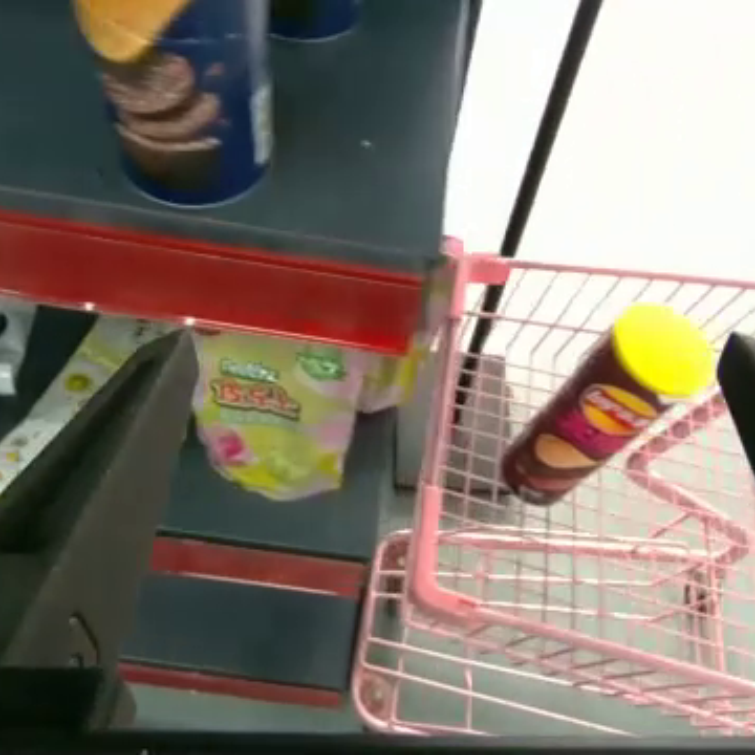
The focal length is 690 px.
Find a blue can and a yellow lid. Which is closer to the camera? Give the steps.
Blue can: pixel (183, 61), depth ≈ 22.6 cm
Yellow lid: pixel (663, 349), depth ≈ 44.0 cm
Depths: 22.6 < 44.0
Closer: blue can
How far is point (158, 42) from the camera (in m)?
0.220
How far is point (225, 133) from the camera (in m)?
0.256
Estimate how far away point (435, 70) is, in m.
0.364
